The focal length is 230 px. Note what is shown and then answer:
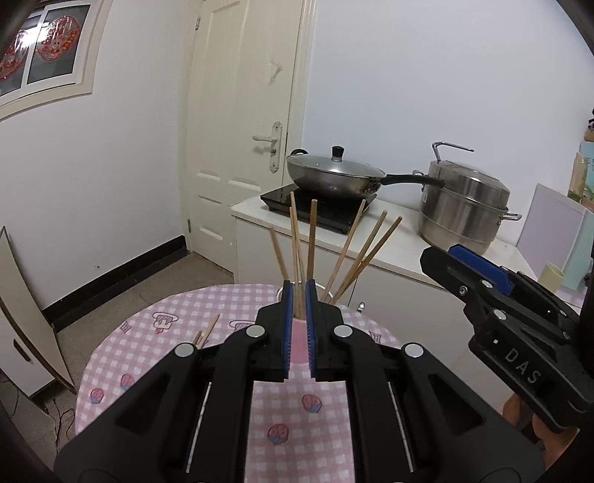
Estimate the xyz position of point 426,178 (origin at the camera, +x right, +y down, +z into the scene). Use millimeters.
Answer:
(304, -120, 480)

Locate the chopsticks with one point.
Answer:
[311, 242]

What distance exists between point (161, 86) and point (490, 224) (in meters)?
1.827

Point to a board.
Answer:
(22, 316)

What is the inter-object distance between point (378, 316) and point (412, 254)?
179 millimetres

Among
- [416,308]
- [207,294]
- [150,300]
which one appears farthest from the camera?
[150,300]

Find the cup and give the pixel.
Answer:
[299,345]

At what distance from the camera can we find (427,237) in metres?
0.589

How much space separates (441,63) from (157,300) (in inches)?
75.52

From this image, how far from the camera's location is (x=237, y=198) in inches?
51.73

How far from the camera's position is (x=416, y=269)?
466mm

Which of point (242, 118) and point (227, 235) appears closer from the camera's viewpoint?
point (242, 118)

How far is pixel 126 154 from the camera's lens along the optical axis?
1.095 m

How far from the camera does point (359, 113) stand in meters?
0.833

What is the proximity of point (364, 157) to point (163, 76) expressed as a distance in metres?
1.392

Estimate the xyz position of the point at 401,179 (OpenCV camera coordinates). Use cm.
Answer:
(25.9, -12.5, 53.3)

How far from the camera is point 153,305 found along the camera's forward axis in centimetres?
36.4

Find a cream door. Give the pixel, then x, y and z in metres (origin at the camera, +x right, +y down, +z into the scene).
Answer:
(242,112), at (-0.303, -0.623, 1.092)

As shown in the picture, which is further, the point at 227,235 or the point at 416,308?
the point at 227,235

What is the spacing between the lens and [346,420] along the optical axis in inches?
8.84

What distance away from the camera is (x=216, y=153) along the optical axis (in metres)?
1.278
